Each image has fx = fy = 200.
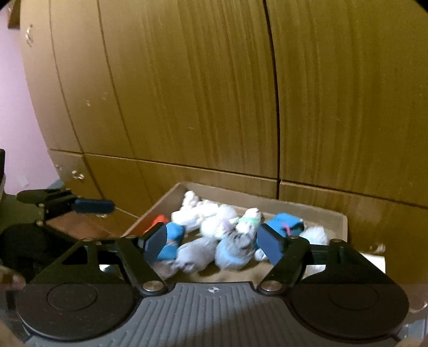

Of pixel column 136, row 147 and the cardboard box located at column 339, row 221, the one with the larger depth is pixel column 136, row 147.
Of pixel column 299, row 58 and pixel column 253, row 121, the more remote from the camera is pixel column 253, row 121.
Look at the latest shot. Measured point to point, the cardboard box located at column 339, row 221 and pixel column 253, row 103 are 22 cm apart.
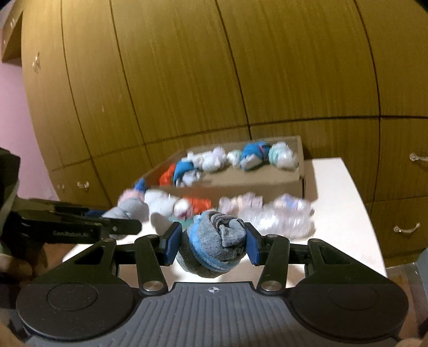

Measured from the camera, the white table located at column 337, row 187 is 28 cm away.
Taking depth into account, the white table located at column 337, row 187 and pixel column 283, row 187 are 12 cm apart.
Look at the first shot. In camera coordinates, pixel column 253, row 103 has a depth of 25 cm.
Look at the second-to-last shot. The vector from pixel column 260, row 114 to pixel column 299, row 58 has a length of 10 cm.
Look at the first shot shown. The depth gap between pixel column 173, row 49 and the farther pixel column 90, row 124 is 23 cm.
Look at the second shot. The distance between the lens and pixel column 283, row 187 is 25 cm.
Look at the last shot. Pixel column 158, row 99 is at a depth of 50 cm.
